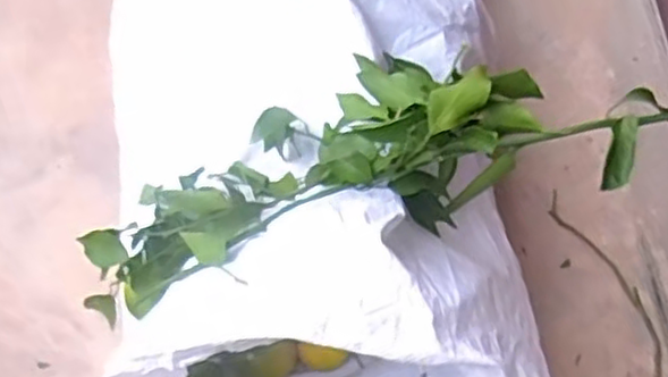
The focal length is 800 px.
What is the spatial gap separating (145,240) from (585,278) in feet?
1.513

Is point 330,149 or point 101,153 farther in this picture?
point 101,153

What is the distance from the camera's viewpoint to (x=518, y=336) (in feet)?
2.056

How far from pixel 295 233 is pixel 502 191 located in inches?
15.52

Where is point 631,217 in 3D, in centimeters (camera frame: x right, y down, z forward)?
(33.2, 3.2, 88.9)

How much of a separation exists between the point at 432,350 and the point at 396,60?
276 millimetres

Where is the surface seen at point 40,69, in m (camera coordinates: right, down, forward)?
(-0.402, -0.162, 1.093)

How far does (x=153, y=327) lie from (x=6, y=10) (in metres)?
0.828

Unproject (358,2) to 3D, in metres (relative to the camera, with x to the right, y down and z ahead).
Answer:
(0.021, -0.158, 0.682)

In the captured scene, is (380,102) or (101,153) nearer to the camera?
(380,102)

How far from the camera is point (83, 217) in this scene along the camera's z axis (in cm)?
94.2

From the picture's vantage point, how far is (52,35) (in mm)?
1131

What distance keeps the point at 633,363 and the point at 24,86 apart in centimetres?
83.5

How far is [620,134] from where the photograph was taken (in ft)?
1.850

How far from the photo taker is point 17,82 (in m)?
1.090

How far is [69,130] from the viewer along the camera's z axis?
102.5cm

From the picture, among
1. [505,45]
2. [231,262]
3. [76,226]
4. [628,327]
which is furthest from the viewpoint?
[505,45]

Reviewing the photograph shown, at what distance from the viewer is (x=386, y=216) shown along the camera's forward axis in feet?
1.890

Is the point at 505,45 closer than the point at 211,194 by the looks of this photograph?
No

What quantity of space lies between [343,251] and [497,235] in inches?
8.61

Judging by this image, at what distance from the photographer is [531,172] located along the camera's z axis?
0.917 m

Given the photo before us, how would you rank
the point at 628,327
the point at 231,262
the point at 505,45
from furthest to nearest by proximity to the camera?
the point at 505,45 → the point at 628,327 → the point at 231,262

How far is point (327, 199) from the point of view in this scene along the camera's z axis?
1.955 feet
